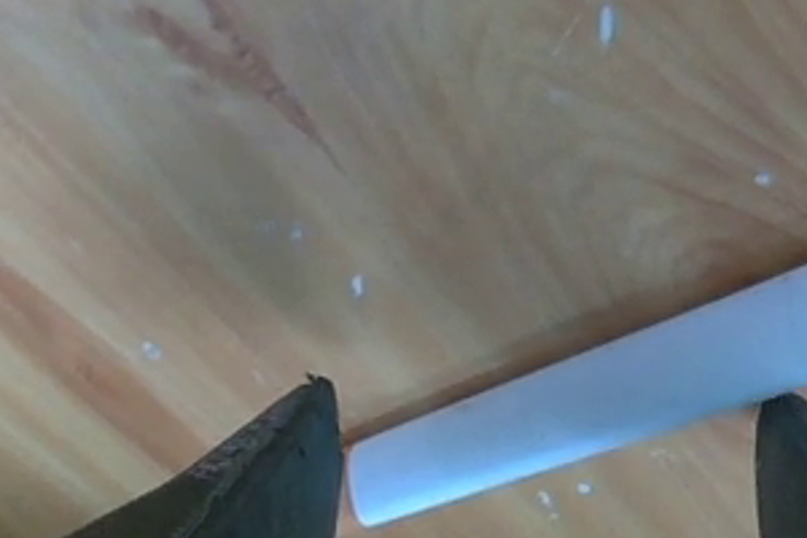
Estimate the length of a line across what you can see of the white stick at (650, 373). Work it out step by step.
True size ≈ 1.3 cm
Endpoints: (636, 331), (670, 431)
Size in the image = √((670 - 636)² + (431 - 331)²) = 106 px
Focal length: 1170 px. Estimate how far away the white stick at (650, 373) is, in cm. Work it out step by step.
Distance = focal length × true size / size in the image = 1170 × 1.3 / 106 = 14.3 cm
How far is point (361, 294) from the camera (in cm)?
15.5
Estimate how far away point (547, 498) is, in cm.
18.0
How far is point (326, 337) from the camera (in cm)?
16.2
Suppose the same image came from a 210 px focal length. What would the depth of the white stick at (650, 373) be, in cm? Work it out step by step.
Distance = focal length × true size / size in the image = 210 × 1.3 / 106 = 2.6 cm
